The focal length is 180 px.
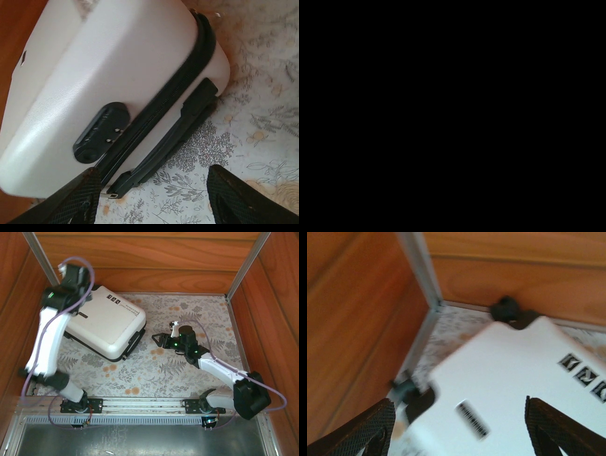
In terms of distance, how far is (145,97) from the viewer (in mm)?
192

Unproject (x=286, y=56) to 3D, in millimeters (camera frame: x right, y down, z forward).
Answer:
(175, -74, 231)

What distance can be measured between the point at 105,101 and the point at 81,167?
0.299 ft

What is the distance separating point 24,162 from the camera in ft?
0.624

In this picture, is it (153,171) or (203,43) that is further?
(153,171)

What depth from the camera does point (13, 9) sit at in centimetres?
56.3

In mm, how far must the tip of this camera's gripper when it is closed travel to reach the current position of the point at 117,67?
103

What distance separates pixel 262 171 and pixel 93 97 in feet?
0.663

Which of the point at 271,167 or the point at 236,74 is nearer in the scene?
the point at 271,167

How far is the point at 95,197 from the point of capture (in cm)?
8.8

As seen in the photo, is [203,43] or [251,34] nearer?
[203,43]

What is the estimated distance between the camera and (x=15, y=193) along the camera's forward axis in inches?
8.25

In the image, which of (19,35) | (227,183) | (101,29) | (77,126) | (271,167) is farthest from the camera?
(19,35)

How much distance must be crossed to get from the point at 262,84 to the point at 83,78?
224 mm

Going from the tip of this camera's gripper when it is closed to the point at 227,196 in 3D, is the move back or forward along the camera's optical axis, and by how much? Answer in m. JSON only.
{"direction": "back", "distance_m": 0.024}

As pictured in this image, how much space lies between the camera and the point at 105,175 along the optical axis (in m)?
0.233

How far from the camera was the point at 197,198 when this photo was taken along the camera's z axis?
0.811ft

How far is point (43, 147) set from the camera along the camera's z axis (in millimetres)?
182

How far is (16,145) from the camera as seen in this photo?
0.612ft

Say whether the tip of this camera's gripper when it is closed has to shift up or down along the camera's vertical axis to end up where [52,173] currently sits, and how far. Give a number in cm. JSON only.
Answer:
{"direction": "down", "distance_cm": 3.6}

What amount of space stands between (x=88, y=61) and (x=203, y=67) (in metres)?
0.122

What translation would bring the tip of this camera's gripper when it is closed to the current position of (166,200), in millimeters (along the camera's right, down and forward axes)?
(23, 102, 185)

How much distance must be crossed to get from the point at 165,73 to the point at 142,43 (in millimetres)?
40

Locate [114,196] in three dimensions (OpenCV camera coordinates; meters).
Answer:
(-0.051, 0.118, 0.259)

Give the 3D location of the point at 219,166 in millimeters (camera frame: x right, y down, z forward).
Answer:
(33, 25, 86)

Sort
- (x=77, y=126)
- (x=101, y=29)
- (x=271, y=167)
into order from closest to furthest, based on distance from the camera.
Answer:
(x=101, y=29) → (x=77, y=126) → (x=271, y=167)

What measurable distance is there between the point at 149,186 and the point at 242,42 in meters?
0.281
